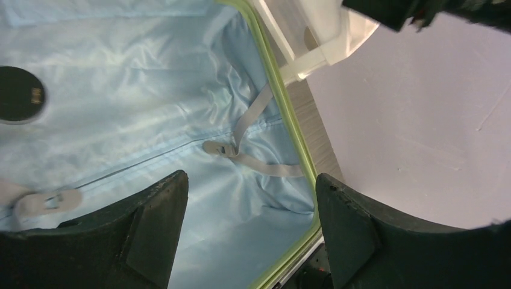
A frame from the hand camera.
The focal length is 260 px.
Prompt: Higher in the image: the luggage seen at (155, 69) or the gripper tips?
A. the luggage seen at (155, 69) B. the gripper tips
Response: A

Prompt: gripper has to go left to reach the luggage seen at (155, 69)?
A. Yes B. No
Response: A

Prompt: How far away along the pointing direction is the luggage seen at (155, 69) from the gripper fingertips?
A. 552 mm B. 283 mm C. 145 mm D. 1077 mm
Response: B

